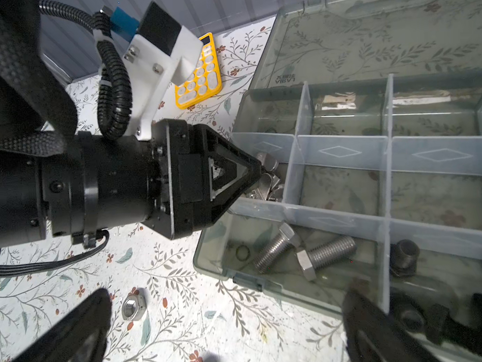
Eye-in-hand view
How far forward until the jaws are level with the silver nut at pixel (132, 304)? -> 116 mm
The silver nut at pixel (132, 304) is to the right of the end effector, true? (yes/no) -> No
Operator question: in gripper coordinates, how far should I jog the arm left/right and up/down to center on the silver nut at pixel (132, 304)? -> Left 108 mm; down 168 mm
